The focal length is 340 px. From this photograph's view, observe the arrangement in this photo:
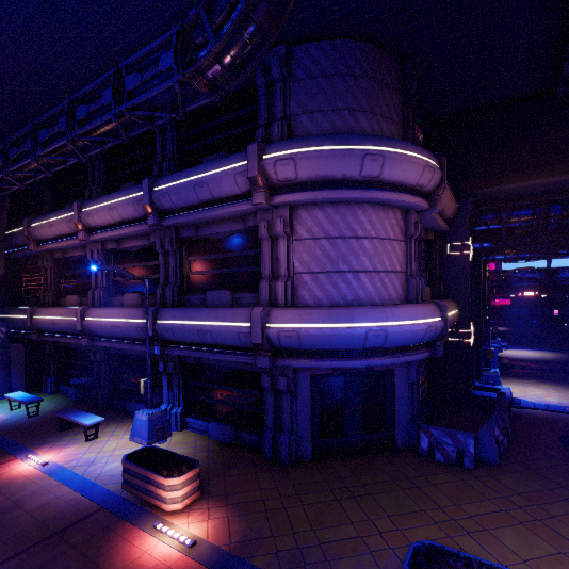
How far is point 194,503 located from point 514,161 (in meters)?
16.4

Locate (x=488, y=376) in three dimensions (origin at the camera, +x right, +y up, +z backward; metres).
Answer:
(10.22, -4.65, -16.97)

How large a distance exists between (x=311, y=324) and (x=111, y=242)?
11.0 metres

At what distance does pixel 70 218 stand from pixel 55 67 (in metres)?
6.06

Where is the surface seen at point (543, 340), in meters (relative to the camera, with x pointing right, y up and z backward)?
(25.54, -5.58, -33.55)

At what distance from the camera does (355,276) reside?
10.0 m

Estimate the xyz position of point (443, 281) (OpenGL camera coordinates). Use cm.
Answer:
(717, 9, -1543)

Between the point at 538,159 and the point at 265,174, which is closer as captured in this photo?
the point at 265,174

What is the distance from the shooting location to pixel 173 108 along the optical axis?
1302 cm

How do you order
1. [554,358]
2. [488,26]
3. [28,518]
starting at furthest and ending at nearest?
1. [554,358]
2. [488,26]
3. [28,518]

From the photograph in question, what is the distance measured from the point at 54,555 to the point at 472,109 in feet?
64.4

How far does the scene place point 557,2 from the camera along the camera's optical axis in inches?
374

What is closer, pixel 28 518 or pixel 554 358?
pixel 28 518

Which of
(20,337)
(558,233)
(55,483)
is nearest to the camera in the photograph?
(55,483)

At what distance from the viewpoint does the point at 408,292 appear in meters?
11.0

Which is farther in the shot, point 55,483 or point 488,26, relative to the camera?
point 488,26

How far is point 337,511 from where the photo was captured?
7693mm

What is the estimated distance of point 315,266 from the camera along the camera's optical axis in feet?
33.0

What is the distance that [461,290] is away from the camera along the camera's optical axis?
49.3ft

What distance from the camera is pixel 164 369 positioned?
42.6 feet

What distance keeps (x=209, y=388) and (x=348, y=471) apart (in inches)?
224

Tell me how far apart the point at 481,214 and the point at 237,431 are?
16147 millimetres

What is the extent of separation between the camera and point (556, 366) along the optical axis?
2224 centimetres
